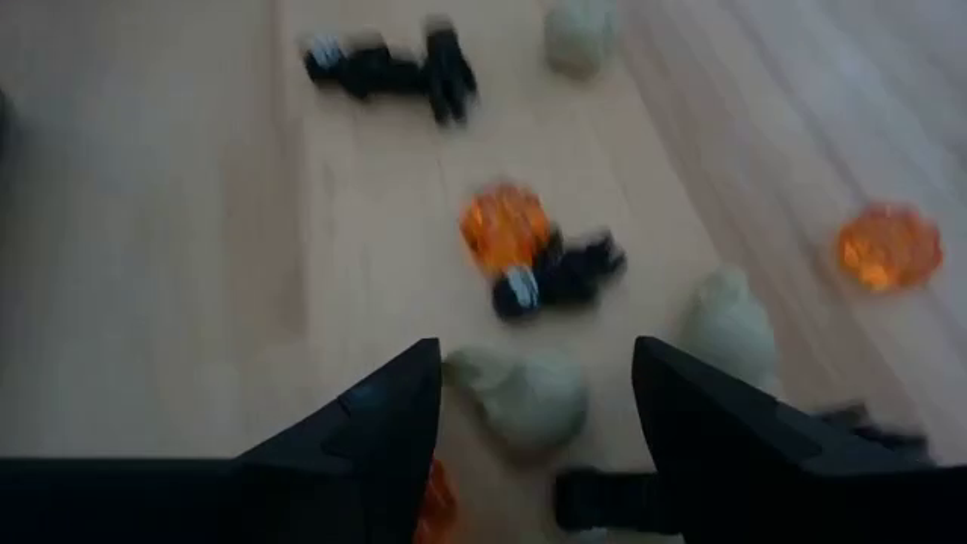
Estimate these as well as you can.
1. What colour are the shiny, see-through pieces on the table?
The shiny, see-through pieces are orange.
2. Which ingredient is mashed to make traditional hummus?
Chickpeas
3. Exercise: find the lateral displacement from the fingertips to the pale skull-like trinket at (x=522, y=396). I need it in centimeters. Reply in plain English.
The lateral offset of the pale skull-like trinket at (x=522, y=396) from the gripper fingertips is 0.4 cm left.
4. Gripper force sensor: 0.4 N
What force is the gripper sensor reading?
The gripper force sensor reads 0.4 N.
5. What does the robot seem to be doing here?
Picking up small objects
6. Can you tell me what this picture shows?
A dark two-fingered gripper hovers over a wooden surface scattered with small black figures, shiny orange pieces and pale rounded lumps.
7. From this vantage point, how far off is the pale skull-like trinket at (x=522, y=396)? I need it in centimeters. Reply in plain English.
The z-distance from the camera to the pale skull-like trinket at (x=522, y=396) is 10.1 cm.
